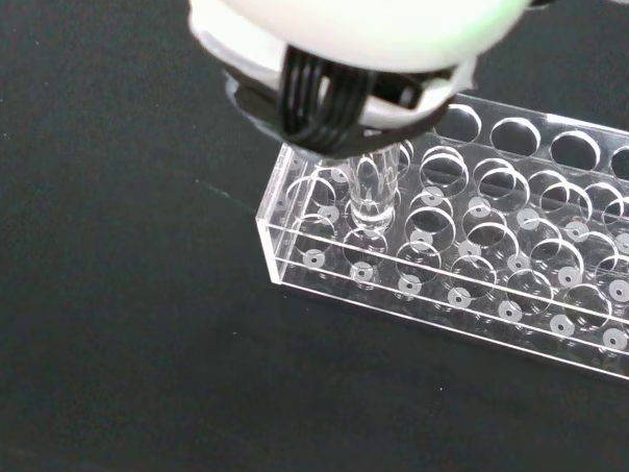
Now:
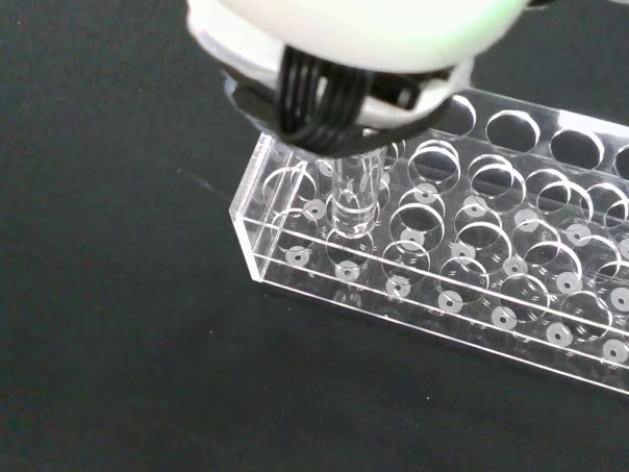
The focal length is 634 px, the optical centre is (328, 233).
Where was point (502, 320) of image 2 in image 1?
[508, 313]
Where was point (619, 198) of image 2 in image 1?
[615, 197]
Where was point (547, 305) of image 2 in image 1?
[551, 298]
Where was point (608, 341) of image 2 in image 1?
[608, 330]
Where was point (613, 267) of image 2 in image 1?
[611, 261]
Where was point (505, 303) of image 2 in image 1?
[511, 297]
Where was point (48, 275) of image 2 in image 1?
[77, 283]
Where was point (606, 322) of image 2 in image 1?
[606, 312]
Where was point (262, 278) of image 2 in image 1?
[281, 281]
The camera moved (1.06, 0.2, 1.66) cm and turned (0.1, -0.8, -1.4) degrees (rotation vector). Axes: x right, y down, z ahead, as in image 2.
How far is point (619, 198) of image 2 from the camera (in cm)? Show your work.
In image 1: (615, 197)
Lens distortion: small
With the camera's turn undone = (615, 197) rotated by (-0.1, 0.8, 1.4) degrees = (626, 205)
Shift in x = 626 - 619 = 7 px, too small to triangulate
Estimated depth: about 30.0 cm
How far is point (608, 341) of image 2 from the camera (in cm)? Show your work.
In image 1: (608, 330)
Lens distortion: small
With the camera's turn undone = (608, 330) rotated by (-0.1, 0.8, 1.4) degrees = (616, 339)
Shift in x = 616 - 608 = 8 px, too small to triangulate
Estimated depth: about 27.2 cm
